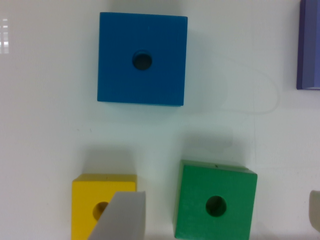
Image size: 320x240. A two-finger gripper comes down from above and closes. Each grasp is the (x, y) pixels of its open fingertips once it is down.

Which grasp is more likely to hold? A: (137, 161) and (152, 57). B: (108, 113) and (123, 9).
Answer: B

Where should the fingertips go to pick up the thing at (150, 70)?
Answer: [[89, 60], [196, 66]]

